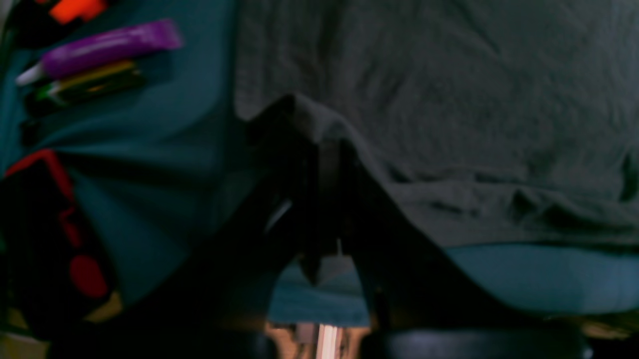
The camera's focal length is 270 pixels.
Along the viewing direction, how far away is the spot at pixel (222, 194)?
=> 16.1 centimetres.
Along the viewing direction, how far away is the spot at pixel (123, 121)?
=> 15.4 centimetres.
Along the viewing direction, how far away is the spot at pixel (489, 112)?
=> 19.2 centimetres.
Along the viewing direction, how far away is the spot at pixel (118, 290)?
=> 13.1 centimetres.
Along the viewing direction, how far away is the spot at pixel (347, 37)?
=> 18.2 centimetres.
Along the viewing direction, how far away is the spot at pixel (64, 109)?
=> 14.7 centimetres.
